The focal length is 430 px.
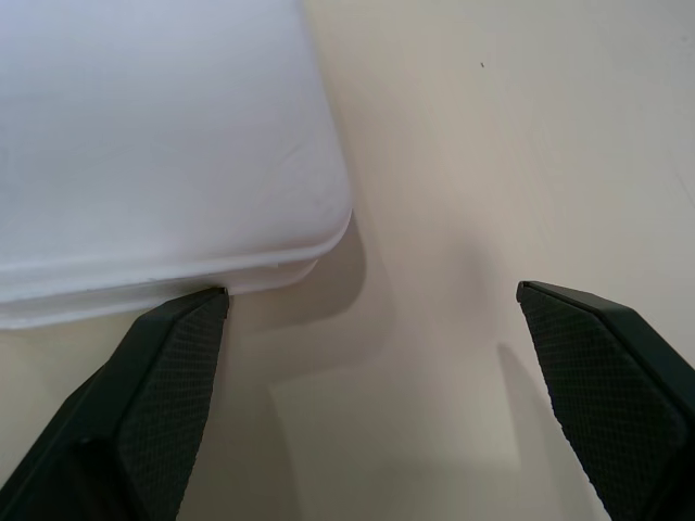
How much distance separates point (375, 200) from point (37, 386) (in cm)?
9.1

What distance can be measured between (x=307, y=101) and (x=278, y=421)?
0.239 feet

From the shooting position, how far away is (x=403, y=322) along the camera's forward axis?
0.114m

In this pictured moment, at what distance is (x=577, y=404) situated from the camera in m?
0.079

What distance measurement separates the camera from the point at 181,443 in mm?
70

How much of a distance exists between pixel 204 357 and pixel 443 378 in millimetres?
62

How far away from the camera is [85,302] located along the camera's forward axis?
0.086 meters

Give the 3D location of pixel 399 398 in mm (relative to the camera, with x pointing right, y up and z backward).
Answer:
(14, -34, -105)

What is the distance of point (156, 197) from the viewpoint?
80 millimetres

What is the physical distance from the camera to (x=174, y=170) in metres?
0.083

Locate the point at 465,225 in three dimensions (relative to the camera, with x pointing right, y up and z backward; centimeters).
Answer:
(3.8, 1.1, -13.2)

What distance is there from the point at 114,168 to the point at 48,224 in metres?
0.015

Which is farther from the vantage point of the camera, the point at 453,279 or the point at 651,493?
the point at 453,279

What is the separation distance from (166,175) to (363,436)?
7.1cm

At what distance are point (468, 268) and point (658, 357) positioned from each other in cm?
6.5

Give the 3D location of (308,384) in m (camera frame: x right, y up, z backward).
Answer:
(-0.008, -0.029, -0.100)

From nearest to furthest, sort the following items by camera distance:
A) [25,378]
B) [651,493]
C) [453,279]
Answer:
[651,493]
[25,378]
[453,279]

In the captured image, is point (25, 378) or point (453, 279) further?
point (453, 279)

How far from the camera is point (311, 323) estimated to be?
0.106 m

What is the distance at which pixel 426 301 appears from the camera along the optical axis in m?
0.118

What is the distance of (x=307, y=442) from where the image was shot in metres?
0.095

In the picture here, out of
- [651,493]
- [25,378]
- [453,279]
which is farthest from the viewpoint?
[453,279]

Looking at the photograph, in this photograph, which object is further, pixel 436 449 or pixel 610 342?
pixel 436 449
